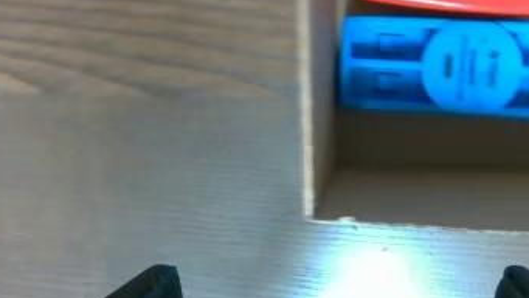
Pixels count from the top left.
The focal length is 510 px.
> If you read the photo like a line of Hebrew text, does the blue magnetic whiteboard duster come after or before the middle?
Before
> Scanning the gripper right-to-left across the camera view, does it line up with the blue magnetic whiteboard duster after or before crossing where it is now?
Before
